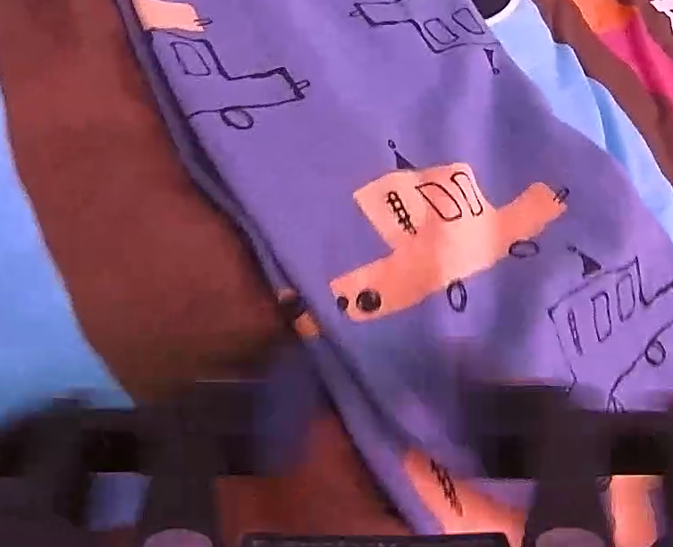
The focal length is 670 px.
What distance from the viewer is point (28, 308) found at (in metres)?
0.146

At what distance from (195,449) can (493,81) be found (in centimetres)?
23.2

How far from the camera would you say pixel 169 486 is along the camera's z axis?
0.230 feet

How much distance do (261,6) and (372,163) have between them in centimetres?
7.7

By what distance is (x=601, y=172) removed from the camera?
24.7 cm

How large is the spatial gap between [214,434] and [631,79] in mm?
399

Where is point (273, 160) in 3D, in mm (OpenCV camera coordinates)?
(-19, -34, 202)

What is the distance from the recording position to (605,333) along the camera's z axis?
0.216 m

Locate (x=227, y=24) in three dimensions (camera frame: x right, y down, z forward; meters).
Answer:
(-0.039, -0.087, 0.223)

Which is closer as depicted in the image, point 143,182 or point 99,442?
point 99,442

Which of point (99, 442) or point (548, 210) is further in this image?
point (548, 210)

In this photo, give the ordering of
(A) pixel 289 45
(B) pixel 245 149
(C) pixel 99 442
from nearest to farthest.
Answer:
(C) pixel 99 442
(B) pixel 245 149
(A) pixel 289 45

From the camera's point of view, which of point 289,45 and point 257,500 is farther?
point 289,45

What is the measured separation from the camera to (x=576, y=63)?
363 millimetres

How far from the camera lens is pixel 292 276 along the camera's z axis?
7.06 inches

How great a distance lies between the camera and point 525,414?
9.0 cm

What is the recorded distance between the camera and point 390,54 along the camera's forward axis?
25.2cm

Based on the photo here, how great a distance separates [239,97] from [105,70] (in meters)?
0.045

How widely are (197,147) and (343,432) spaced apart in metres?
0.094

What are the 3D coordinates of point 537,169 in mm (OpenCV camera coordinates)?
(76, -39, 243)

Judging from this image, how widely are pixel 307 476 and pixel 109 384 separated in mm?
50

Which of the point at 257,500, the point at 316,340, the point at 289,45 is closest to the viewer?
the point at 257,500

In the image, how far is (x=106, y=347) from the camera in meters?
0.153
